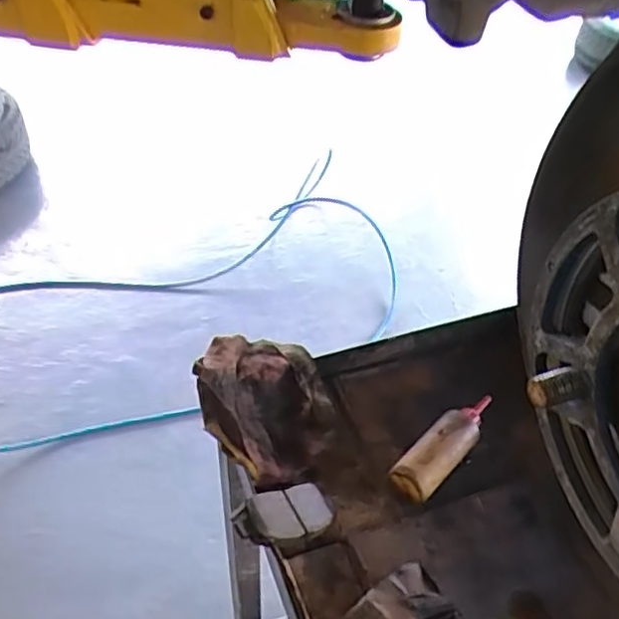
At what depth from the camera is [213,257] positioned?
1.921m

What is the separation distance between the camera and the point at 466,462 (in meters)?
0.657

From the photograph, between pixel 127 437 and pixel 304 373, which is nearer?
pixel 304 373

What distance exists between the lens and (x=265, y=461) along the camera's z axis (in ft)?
2.164

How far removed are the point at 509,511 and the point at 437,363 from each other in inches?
6.62

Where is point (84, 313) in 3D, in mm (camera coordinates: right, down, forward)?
(-606, 12, 1776)

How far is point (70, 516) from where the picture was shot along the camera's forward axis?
57.57 inches

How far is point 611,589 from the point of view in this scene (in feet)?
1.978

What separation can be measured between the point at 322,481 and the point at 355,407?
0.087 m

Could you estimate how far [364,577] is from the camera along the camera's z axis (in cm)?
59.2

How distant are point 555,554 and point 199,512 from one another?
954 mm

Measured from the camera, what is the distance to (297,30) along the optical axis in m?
0.603

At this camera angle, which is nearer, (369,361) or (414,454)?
(414,454)

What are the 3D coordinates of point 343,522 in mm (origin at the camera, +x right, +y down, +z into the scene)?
(33, 208, 644)

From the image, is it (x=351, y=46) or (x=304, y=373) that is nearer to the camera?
(x=351, y=46)

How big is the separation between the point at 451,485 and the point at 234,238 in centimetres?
173.4

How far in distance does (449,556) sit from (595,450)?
395 mm

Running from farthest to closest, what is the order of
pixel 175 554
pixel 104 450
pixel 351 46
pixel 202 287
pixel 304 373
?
pixel 202 287, pixel 104 450, pixel 175 554, pixel 304 373, pixel 351 46

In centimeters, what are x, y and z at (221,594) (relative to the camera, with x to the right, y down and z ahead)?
(-18.0, 58.2, 134.7)

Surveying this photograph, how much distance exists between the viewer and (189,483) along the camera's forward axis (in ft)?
4.836

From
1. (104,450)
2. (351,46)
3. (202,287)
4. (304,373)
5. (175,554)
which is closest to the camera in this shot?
(351,46)

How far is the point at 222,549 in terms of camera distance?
1378 millimetres

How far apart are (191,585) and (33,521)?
39.6cm
